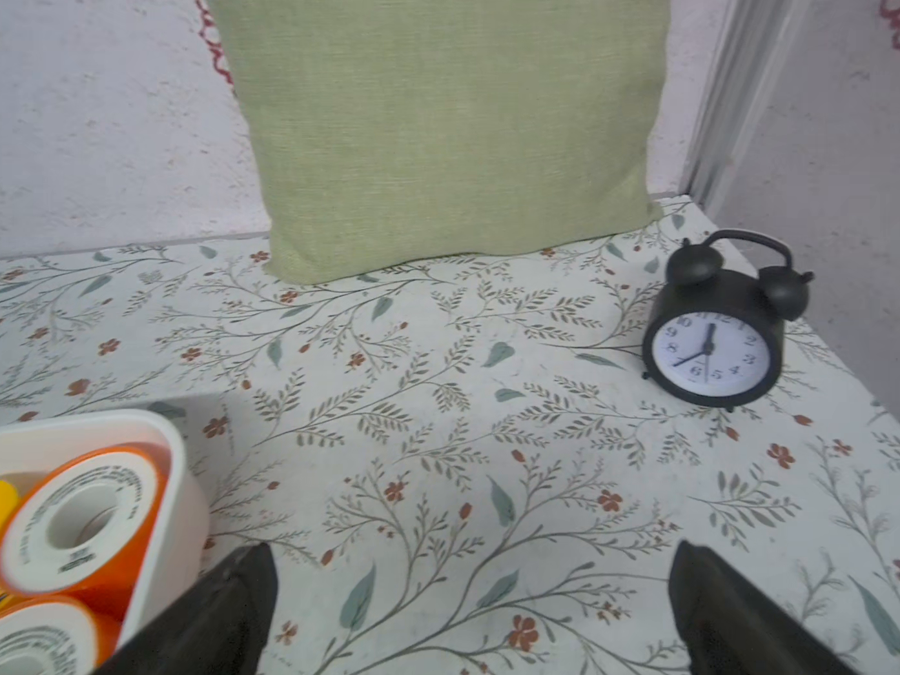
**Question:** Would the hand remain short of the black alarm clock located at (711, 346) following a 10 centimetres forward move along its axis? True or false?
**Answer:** True.

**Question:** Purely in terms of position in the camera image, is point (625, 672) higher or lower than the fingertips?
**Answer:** Lower.

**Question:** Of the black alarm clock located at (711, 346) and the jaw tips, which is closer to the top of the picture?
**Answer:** The black alarm clock located at (711, 346).

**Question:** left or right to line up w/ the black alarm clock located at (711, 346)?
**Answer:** right

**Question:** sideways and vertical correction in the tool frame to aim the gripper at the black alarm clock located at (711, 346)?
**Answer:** Right by 16.3 centimetres and down by 5.7 centimetres.

